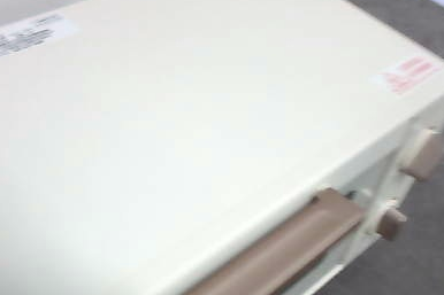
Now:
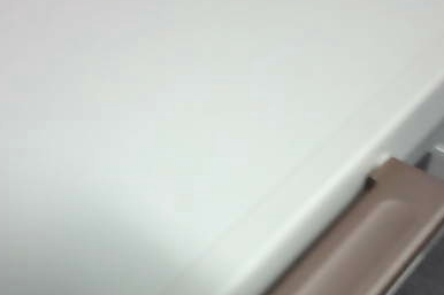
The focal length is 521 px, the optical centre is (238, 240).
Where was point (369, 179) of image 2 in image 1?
[315, 197]
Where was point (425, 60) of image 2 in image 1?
[358, 133]
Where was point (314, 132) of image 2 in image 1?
[288, 163]
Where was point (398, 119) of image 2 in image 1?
[337, 165]
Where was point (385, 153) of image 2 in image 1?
[327, 183]
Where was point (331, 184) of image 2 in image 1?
[294, 194]
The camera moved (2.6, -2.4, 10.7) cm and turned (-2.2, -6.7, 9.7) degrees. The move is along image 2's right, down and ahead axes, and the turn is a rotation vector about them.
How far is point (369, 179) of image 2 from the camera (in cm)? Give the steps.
Same point in image 1: (315, 197)
Lens distortion: small
Without the rotation = (315, 197) rotated by (2.2, 6.7, -9.7) degrees = (368, 158)
Parallax in y = 158 − 179 = -21 px
Pixels from centre = 158 − 240 = -82 px
Depth = (focal length × move down − pixels from centre × move ahead) / parallax = (521 × (-2.4) − (-82) × 10.7) / (-21) = (-1250.4 − (-877.4)) / (-21) = -373 / (-21) = 17.8 cm
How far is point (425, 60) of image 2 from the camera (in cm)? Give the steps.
Same point in image 1: (358, 133)
Lens distortion: small
Without the rotation = (358, 133) rotated by (2.2, 6.7, -9.7) degrees = (403, 83)
Parallax in y = 83 − 60 = 23 px
Pixels from centre = 83 − 240 = -157 px
Depth = (focal length × move down − pixels from centre × move ahead) / parallax = (521 × (-2.4) − (-157) × 10.7) / 23 = (-1250.4 − (-1679.9)) / 23 = 429.5 / 23 = 18.7 cm
